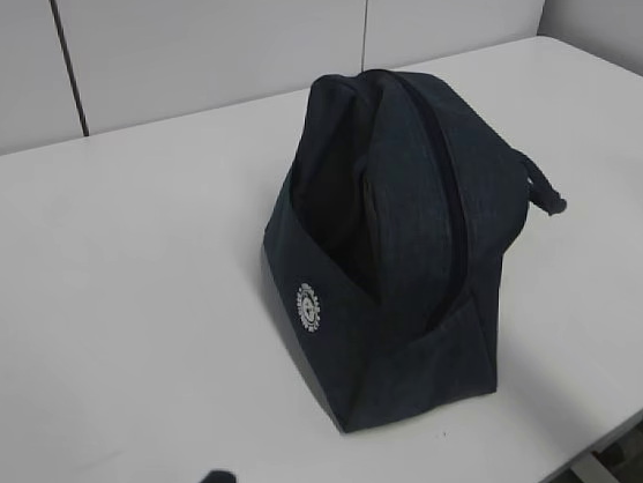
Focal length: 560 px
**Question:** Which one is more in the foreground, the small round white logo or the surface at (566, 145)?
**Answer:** The small round white logo

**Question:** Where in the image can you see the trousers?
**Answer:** Not in view

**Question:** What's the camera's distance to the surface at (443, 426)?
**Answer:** ~38.3cm

